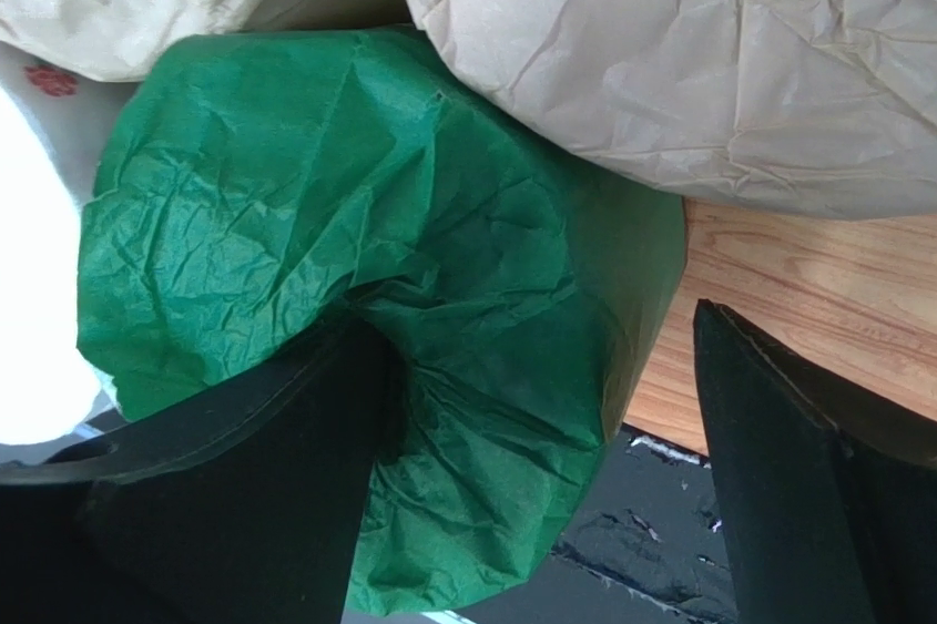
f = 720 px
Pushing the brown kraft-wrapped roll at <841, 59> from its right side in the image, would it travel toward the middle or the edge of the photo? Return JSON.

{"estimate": "the middle"}

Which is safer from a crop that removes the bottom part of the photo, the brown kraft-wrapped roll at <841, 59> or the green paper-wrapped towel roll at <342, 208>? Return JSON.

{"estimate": "the brown kraft-wrapped roll"}

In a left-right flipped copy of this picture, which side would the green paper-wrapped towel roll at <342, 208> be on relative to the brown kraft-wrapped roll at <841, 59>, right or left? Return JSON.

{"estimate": "right"}

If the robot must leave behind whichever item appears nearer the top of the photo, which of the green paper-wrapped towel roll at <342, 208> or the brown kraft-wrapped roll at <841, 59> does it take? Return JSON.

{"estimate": "the green paper-wrapped towel roll"}

